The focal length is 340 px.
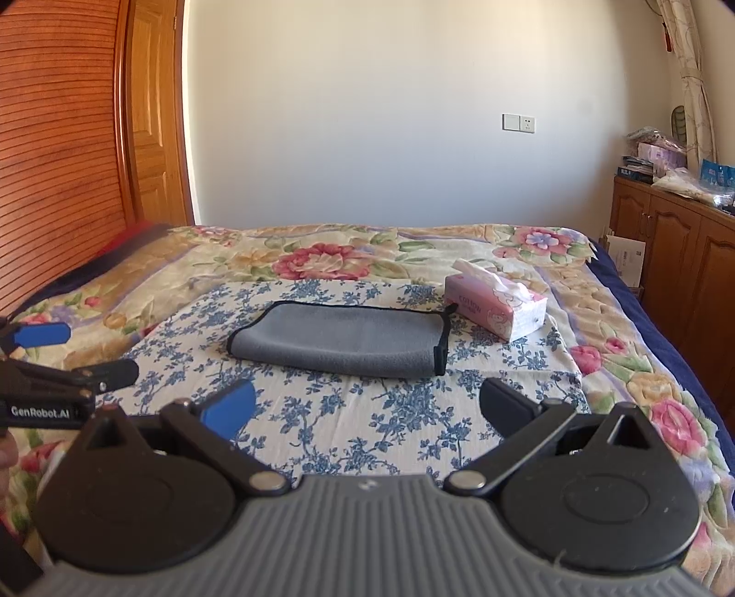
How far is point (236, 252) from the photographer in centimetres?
95.8

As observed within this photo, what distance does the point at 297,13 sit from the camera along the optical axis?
1342mm

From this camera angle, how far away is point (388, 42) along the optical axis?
4.503 feet

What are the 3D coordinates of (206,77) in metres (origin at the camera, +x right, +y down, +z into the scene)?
(-1.002, -1.367, 1.576)

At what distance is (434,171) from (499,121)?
44.2 cm

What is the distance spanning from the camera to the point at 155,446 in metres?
0.074

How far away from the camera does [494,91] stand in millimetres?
1389

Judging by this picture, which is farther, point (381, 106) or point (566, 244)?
point (381, 106)

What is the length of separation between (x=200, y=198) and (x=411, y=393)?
2.098 metres

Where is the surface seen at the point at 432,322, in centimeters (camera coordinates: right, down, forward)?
(9.8, 3.3, 51.7)

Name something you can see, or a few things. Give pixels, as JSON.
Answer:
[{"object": "wooden wardrobe", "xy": [54, 161]}]

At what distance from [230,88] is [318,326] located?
1834 millimetres

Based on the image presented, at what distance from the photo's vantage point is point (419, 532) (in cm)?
4.3

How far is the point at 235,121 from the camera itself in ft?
5.534

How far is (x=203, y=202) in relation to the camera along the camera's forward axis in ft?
6.447

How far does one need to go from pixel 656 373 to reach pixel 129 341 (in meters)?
0.933

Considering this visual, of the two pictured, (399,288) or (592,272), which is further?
(592,272)
